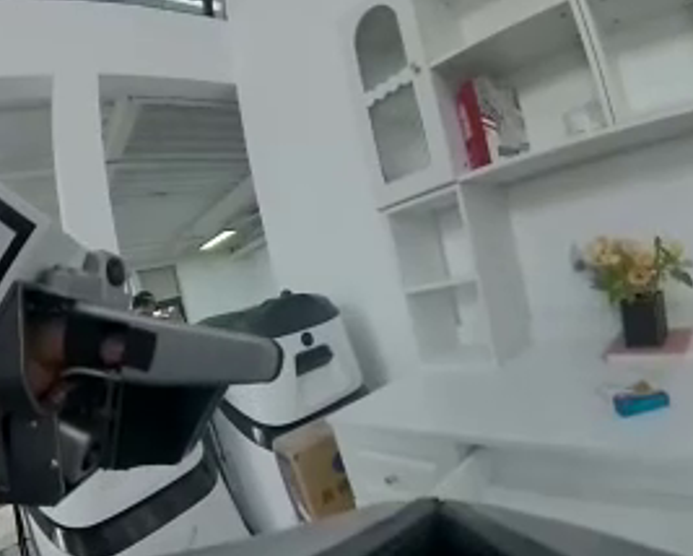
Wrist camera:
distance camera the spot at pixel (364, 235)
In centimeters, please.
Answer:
160.7cm
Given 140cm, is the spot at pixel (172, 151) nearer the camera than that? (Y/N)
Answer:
N
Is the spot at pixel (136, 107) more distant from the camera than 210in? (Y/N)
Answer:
N
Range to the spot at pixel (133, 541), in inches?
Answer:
36.0in
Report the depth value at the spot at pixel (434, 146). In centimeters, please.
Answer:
100.0cm
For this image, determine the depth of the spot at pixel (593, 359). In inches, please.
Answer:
31.4in
